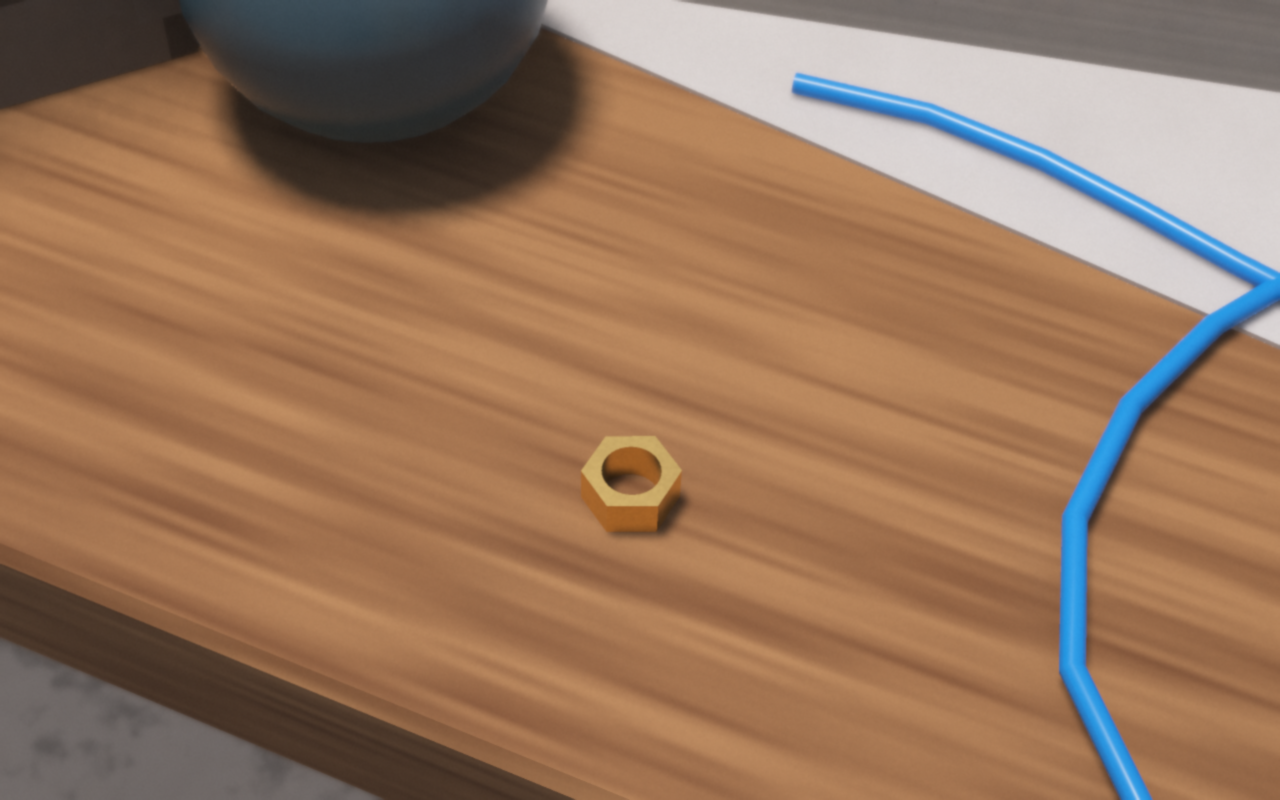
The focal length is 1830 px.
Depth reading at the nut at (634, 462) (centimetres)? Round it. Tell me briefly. The range from the camera to the nut at (634, 462) is 27 centimeters.
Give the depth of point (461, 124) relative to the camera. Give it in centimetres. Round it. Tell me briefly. Relative to the camera, point (461, 124) sits at a depth of 33 centimeters.
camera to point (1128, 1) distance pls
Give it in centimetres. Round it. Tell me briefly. Point (1128, 1) appears at a camera distance of 33 centimeters.
